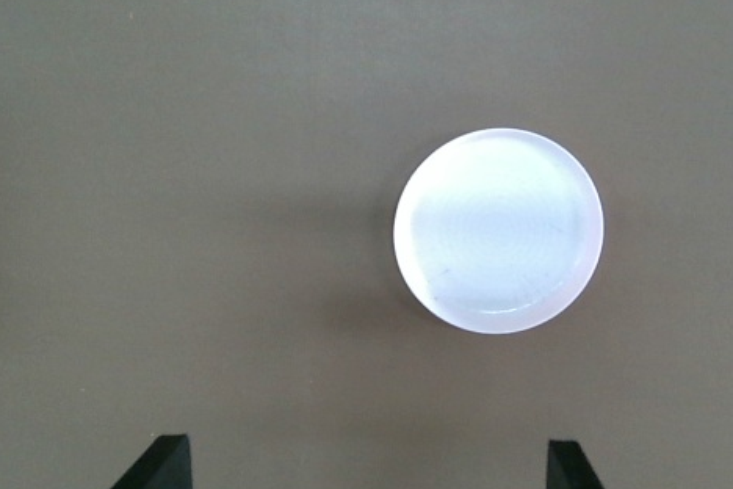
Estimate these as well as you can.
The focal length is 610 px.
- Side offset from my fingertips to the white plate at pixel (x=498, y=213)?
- Right 90mm.
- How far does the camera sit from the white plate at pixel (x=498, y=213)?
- 545mm.
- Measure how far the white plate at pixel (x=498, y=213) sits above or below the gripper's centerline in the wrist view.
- Up 32mm.
